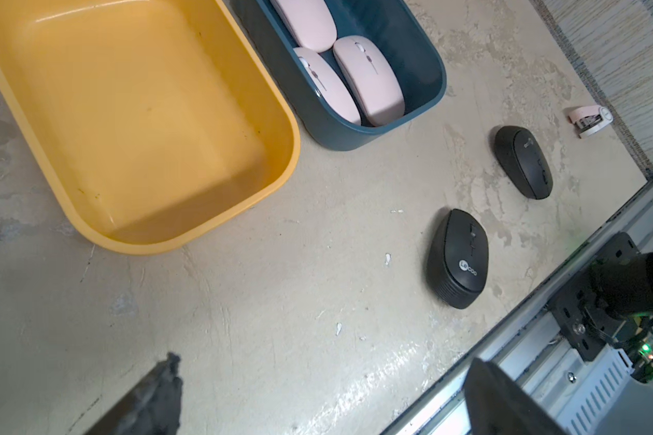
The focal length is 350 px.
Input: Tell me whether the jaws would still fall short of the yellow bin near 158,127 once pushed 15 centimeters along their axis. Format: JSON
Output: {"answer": true}
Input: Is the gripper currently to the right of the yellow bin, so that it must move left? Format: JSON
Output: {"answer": true}
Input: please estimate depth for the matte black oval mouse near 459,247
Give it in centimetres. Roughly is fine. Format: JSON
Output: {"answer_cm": 34}
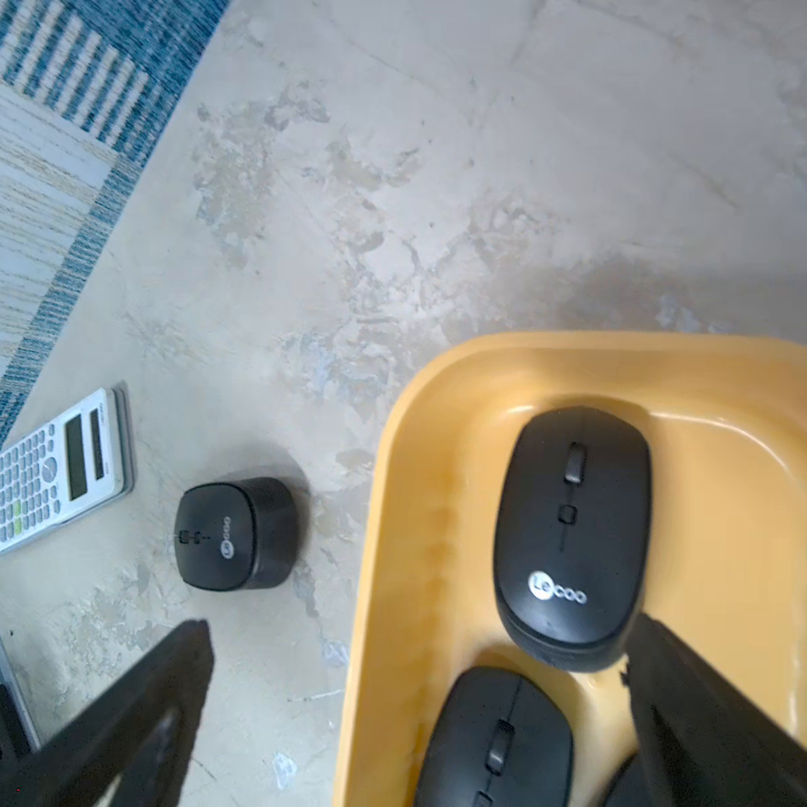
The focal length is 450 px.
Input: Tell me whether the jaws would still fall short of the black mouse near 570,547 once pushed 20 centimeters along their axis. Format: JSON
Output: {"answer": false}
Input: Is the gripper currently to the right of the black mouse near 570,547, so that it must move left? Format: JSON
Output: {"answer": false}
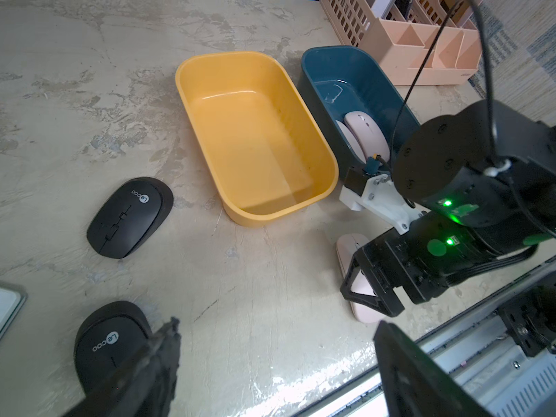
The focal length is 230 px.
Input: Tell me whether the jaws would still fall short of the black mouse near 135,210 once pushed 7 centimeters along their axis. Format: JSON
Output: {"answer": true}
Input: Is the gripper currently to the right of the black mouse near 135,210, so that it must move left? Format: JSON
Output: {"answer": true}
